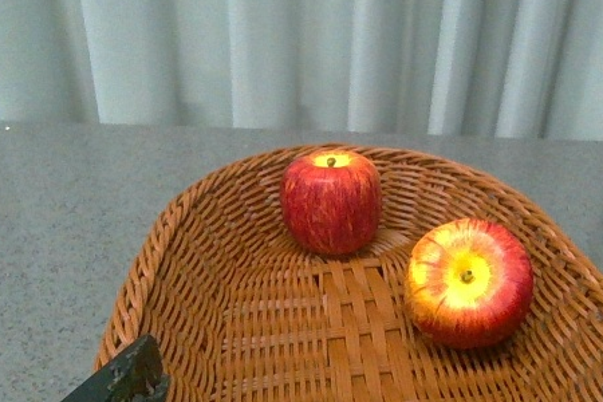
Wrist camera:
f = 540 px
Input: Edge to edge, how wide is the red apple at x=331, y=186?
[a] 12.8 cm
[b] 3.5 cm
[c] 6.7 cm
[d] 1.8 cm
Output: [c] 6.7 cm
